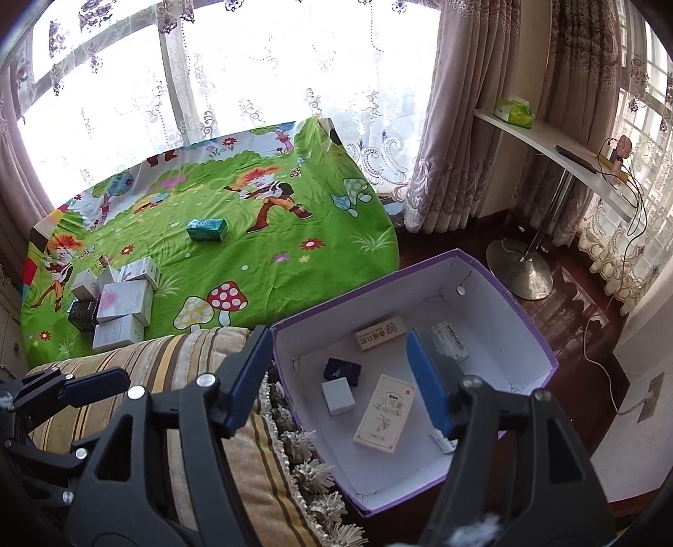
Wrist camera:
Question: How far back from the lens is the teal box seen at 207,230?
Answer: 0.396 m.

Question: i need the depth for the dark blue box seen at 343,370
Answer: 0.339 m.

Question: I'm wondering how far the cream box seen at 385,415 is from the striped cushion seen at 168,370.
Answer: 0.242 m.

Question: camera distance: the cream box seen at 385,415 less than the green cartoon bedsheet seen at 274,253?
Answer: Yes.

Question: Give me the direct distance from the dark blue box seen at 343,370 to the spot at 453,187.
Answer: 0.944 m.

Question: What is the distance between the dental box seen at 381,333 and the spot at 174,378, measured point to point?
Answer: 0.297 m.

Question: What's the depth of the dental box seen at 381,333 in this frame?
Answer: 0.385 m.

Question: From the camera, how far is the white shelf seen at 547,139?
Answer: 0.626 m.

